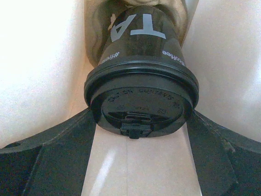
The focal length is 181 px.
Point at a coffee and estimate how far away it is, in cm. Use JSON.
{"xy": [138, 38], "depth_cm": 13.4}
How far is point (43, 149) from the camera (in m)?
0.070
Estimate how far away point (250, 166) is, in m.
0.061
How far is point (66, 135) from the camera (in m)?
0.090
